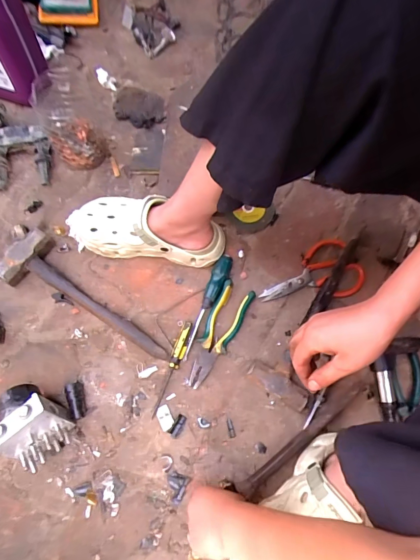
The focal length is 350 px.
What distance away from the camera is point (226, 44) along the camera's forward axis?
31.84 inches

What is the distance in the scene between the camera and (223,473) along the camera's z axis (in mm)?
541

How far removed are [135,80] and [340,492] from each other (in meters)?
0.84

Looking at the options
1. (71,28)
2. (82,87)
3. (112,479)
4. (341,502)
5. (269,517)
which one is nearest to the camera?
(269,517)

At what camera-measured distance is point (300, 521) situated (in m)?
0.33

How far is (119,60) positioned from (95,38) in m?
0.08

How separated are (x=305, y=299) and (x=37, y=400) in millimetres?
465

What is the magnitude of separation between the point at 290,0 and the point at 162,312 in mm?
474

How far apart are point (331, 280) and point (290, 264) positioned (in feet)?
0.27

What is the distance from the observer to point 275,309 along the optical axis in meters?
0.64

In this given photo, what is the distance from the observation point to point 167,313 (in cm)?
62.9

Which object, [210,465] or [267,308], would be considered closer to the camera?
[210,465]

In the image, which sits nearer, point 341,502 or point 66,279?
point 341,502

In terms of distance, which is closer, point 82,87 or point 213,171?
point 213,171

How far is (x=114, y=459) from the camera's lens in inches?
21.57

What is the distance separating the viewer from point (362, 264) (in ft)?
2.21

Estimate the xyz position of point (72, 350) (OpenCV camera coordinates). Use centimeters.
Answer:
(-23.2, 11.8, 59.4)

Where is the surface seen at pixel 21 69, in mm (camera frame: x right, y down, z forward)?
(-375, -420, 703)

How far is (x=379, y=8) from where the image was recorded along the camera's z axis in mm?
238

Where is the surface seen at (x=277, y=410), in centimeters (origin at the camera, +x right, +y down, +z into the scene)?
(11.2, 21.6, 58.5)

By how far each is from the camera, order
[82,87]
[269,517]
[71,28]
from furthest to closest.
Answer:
1. [71,28]
2. [82,87]
3. [269,517]

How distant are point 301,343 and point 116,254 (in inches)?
14.71

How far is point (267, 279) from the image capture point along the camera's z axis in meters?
0.65
